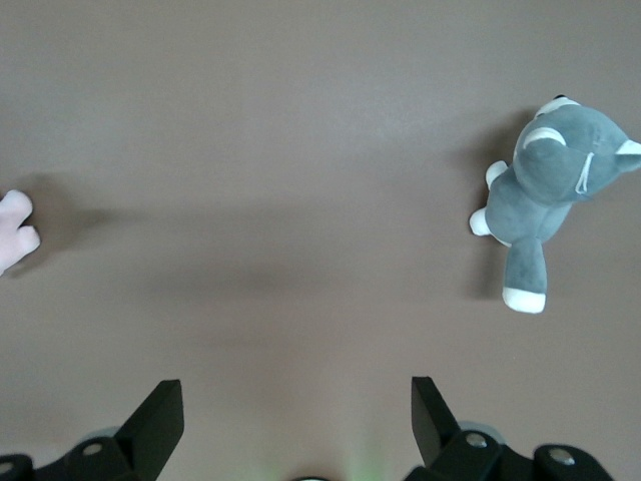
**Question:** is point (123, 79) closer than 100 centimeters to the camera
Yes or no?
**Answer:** Yes

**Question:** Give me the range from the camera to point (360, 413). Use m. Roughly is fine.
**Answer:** Approximately 0.66 meters

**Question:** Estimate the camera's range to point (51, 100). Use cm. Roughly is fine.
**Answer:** Approximately 55 centimeters

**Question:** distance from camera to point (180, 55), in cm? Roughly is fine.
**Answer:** Approximately 54 centimeters

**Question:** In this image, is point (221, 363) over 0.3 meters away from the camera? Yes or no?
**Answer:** Yes

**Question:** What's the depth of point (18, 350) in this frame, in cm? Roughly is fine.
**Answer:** Approximately 64 centimeters

